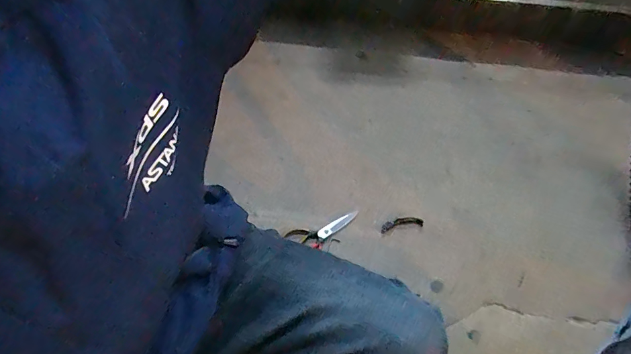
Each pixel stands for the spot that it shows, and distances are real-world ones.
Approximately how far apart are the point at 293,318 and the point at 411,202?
70.6cm

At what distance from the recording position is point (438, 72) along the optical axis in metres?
1.319

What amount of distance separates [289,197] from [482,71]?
0.812m

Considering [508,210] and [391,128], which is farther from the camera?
[391,128]

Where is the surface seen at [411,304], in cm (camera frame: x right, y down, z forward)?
(10.7, 14.2, 42.5)

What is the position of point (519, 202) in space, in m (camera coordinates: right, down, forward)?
(0.586, 0.074, 1.100)

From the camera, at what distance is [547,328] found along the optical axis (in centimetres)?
88.3

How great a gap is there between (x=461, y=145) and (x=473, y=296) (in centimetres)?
47.0

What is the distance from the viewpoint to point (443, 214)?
41.50 inches

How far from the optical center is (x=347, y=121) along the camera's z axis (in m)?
1.212

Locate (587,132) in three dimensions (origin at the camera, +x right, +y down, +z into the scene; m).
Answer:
(0.904, -0.148, 1.274)

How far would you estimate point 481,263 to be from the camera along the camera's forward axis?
0.974 m

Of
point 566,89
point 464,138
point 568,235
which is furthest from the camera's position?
point 566,89

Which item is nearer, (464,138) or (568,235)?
(568,235)

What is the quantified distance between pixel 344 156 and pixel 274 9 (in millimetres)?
847

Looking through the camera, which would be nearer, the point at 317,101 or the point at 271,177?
the point at 271,177

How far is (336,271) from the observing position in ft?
1.523

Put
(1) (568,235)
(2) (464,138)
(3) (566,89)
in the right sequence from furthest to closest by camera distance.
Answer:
(3) (566,89) → (2) (464,138) → (1) (568,235)

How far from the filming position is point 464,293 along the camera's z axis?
0.930 meters

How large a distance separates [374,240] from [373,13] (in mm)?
943

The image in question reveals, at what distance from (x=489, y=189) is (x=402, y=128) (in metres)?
0.310

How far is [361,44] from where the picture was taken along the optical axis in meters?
1.495

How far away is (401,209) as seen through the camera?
1.049m
